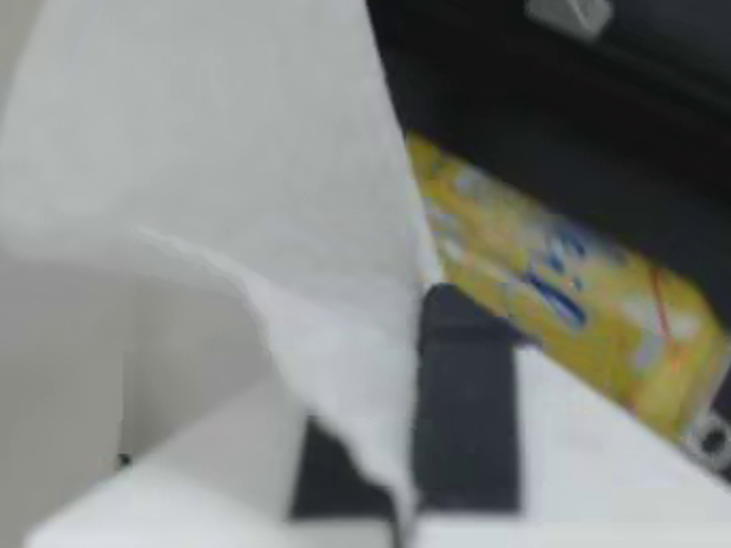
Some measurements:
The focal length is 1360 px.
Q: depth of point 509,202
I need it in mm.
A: 378mm
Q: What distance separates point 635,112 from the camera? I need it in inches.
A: 20.1in
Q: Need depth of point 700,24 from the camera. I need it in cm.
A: 50.7cm
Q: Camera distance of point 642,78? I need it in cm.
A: 51.4cm
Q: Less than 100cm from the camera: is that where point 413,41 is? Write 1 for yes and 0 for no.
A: 1
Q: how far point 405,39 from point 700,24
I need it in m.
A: 0.110m
